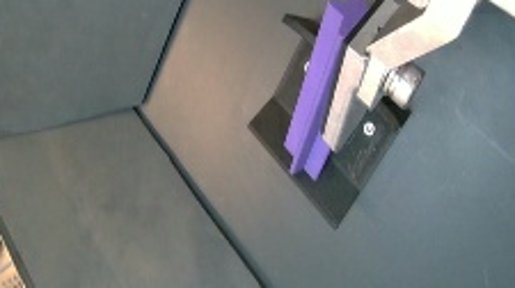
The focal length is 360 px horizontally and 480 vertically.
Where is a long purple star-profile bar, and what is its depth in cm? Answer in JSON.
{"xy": [305, 142], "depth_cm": 32.5}
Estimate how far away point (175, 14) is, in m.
0.462
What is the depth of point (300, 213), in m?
0.402
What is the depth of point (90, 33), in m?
0.460
